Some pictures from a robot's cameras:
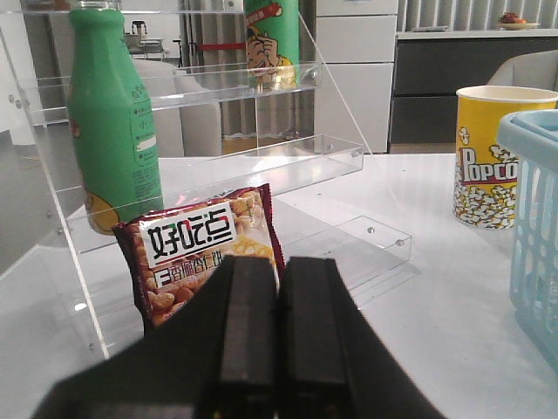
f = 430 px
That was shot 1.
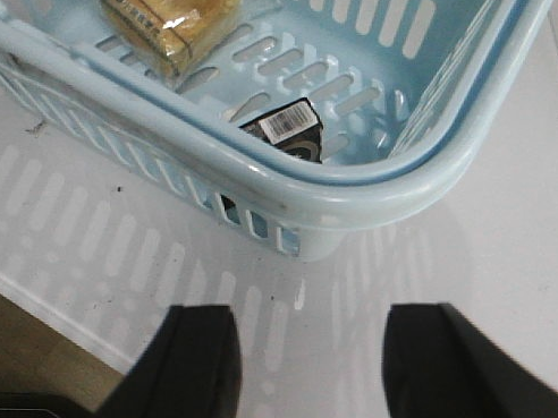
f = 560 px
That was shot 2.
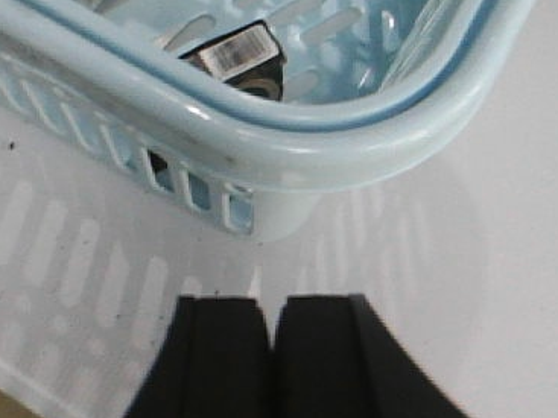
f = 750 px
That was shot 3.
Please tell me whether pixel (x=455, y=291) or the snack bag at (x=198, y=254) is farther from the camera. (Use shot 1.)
pixel (x=455, y=291)
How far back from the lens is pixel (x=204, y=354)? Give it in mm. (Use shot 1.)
73
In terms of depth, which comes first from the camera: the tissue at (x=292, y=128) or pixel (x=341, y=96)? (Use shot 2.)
tissue at (x=292, y=128)
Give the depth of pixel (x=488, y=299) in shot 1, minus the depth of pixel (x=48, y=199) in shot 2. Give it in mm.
63
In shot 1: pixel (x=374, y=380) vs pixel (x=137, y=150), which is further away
pixel (x=137, y=150)
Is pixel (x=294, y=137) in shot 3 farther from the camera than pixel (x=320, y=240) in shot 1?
No.
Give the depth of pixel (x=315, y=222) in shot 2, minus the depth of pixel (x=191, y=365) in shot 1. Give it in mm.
120
